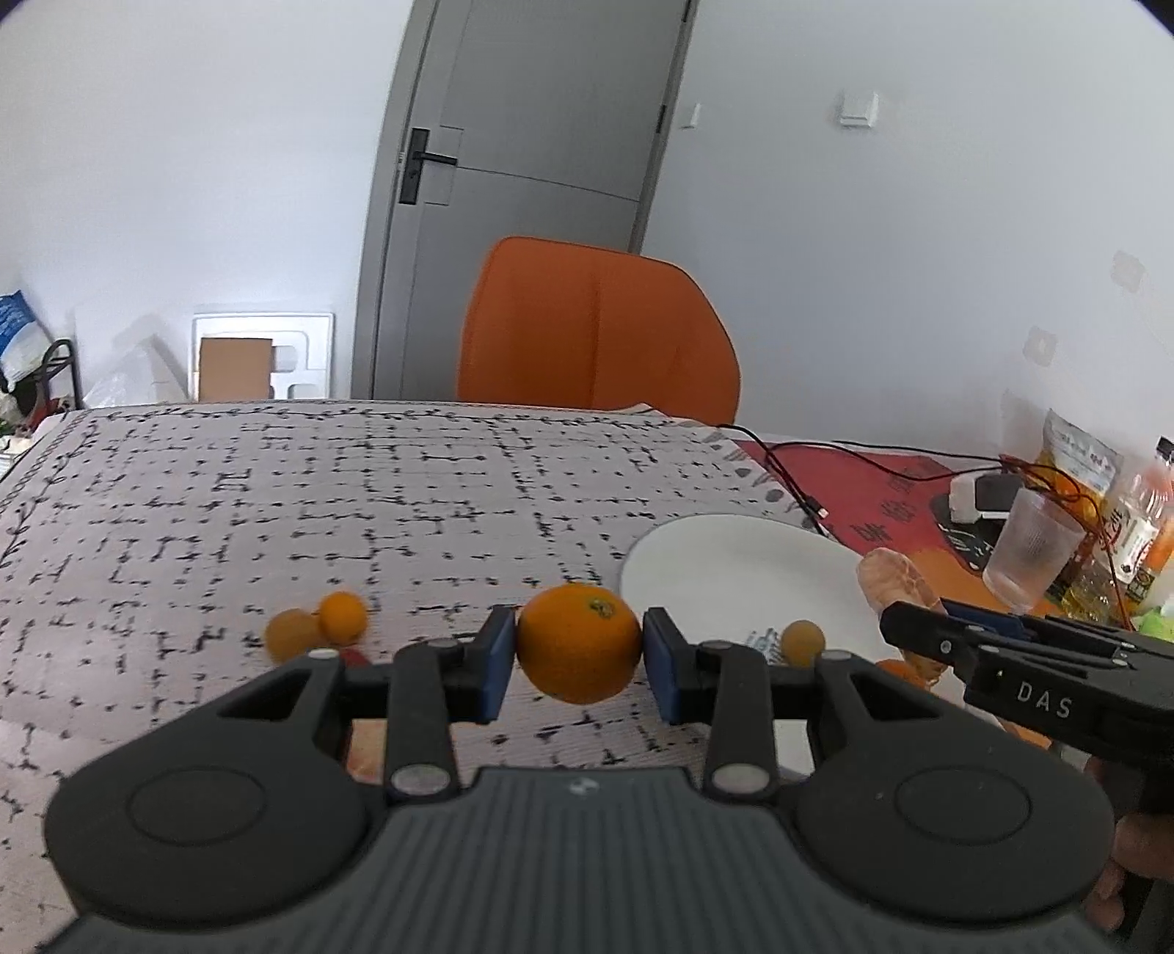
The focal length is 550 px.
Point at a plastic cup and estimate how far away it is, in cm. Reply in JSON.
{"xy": [1041, 534], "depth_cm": 37.5}
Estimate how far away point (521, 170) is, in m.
1.444
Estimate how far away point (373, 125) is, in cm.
121.7
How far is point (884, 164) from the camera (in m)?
0.813
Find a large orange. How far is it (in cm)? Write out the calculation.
Location: (577, 630)
Opposite edges: (578, 583), (578, 704)
Apparent size = 704 - 583 = 121 px
True size ≈ 3.2 cm
Depth = focal length × true size / apparent size = 550 × 3.2 / 121 = 14.5 cm
